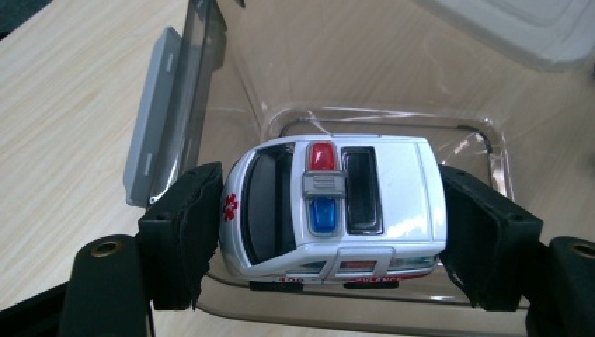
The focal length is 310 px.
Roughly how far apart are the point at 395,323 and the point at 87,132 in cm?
28.6

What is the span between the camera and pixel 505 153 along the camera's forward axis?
0.247 m

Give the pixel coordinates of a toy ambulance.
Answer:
(337, 204)

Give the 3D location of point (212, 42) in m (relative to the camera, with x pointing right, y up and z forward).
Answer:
(-0.040, 0.059, 0.142)

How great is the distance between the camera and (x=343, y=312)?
8.38 inches

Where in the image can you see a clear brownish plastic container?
[232, 77]

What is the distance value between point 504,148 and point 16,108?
41.9 centimetres

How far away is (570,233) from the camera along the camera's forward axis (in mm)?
228

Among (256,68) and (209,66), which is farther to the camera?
(256,68)

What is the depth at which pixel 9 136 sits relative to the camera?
25.7 centimetres

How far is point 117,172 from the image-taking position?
246 millimetres

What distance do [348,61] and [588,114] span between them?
20.9 cm

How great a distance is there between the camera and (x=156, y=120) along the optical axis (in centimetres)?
13.6

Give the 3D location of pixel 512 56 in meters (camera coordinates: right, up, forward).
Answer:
(0.195, 0.101, 0.273)

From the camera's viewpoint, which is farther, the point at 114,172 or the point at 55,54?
the point at 55,54

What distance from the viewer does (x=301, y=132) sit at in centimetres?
25.5

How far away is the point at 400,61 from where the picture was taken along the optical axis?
0.901 feet

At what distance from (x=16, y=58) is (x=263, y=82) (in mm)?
233

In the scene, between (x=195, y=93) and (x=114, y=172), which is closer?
(x=195, y=93)
